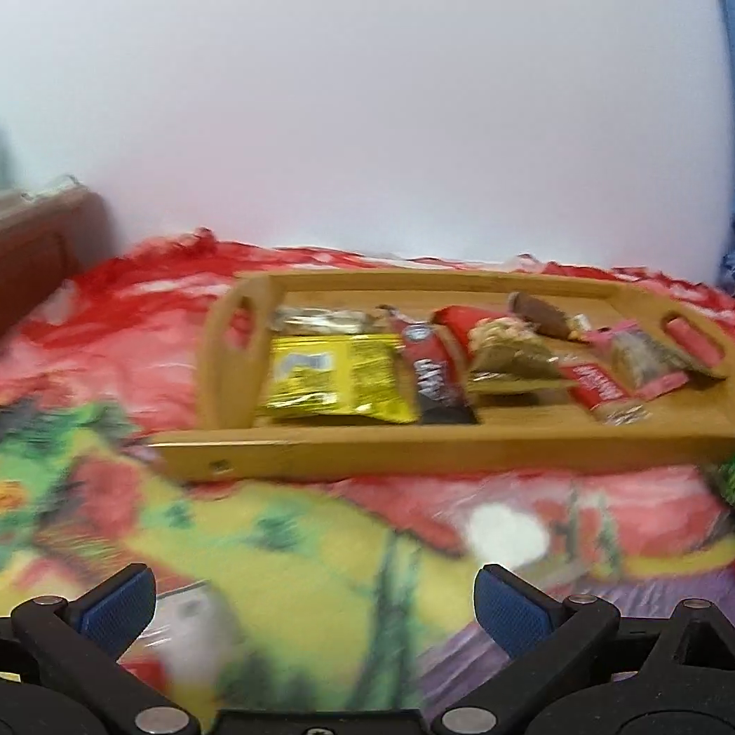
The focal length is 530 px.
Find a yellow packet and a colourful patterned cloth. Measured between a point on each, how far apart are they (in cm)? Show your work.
Yellow packet: pixel (320, 374), depth: about 27.9 cm
Colourful patterned cloth: pixel (300, 596), depth: about 19.7 cm
Difference across the image: about 9.6 cm
Depth difference = 27.9 - 19.7 = 8.2 cm
Distance = sqrt(difference across the image^2 + depth difference^2) = sqrt(9.6^2 + 8.2^2) = 12.6 cm
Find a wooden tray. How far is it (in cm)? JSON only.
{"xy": [362, 451], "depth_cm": 22.8}
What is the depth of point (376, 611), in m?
0.19
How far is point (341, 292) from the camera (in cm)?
43.2
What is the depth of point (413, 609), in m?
0.19
